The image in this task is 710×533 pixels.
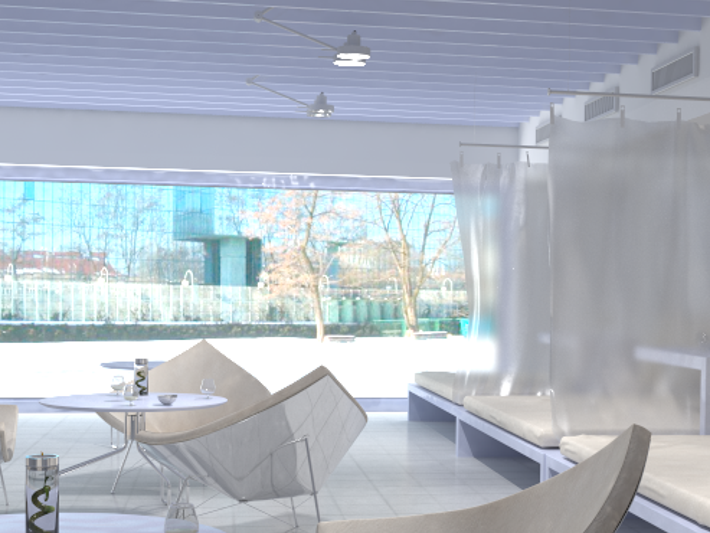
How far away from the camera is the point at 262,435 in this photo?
193 inches

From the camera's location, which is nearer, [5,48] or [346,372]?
[5,48]

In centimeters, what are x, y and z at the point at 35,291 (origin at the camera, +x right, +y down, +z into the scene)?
(-297, 25, 1227)

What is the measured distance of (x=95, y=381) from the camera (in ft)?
40.4

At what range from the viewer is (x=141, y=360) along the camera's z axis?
5.86 metres

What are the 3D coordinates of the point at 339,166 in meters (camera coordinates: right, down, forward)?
(-0.12, -0.83, 10.80)

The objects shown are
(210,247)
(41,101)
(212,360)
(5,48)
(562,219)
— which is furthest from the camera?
(210,247)

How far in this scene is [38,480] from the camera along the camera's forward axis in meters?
2.48

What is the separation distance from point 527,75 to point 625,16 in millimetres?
1755

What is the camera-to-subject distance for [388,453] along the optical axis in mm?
8168

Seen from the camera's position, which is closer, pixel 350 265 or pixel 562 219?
pixel 562 219

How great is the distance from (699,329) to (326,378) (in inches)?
80.3

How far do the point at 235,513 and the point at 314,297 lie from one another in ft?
21.8

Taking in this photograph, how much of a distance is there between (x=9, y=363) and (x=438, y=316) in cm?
409

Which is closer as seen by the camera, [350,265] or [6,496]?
[6,496]

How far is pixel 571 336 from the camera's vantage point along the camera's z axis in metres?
5.87

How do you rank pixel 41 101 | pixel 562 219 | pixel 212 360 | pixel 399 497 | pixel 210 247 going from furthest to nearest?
pixel 210 247 → pixel 41 101 → pixel 212 360 → pixel 399 497 → pixel 562 219

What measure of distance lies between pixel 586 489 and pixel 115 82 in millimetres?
6943

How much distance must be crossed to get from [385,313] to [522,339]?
461 centimetres

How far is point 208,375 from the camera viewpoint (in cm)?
708

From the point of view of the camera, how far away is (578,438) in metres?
5.57

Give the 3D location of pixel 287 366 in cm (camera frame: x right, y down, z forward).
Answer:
(-65, 98, 1250)

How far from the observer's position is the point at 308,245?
12.5m
